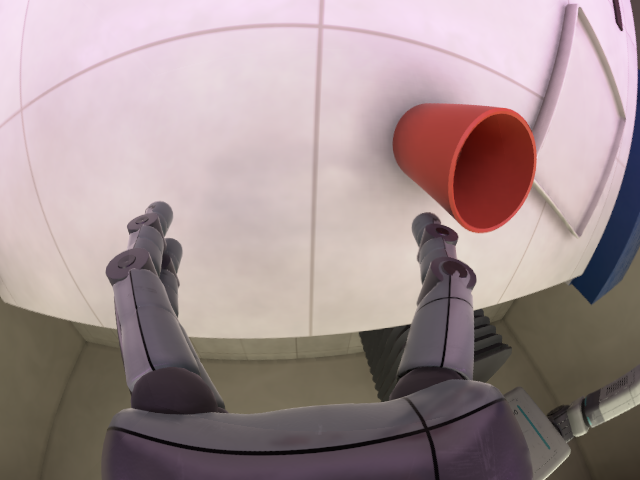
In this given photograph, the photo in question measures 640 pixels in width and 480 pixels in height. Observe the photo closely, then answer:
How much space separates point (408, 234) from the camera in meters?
0.213

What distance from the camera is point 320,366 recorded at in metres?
1.724

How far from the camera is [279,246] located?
0.202m

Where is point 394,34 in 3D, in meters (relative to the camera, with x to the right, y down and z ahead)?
(0.052, -0.144, 0.122)

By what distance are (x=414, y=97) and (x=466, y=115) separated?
0.236 feet

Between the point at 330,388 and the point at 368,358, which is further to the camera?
the point at 330,388

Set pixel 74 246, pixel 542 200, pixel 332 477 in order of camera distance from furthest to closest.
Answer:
pixel 542 200
pixel 74 246
pixel 332 477

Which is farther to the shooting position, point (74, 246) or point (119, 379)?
point (119, 379)

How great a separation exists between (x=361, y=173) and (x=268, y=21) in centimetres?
13.0

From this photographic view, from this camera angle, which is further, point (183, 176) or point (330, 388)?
point (330, 388)

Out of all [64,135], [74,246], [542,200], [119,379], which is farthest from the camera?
[119,379]

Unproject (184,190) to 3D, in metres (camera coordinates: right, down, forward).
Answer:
(-0.104, -0.038, 0.164)

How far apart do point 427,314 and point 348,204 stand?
133 mm

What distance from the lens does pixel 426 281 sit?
87 millimetres

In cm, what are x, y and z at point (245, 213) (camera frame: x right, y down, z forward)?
(-5.8, -2.1, 18.2)

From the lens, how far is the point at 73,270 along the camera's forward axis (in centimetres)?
18.2

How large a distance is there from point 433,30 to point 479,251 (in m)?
0.231

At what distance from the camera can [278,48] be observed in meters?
0.122

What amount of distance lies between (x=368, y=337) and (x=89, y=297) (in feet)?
2.706

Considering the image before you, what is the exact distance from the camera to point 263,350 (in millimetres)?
1670

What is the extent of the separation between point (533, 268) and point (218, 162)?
447 mm

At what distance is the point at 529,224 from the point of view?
0.233 meters

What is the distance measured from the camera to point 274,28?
0.114 m
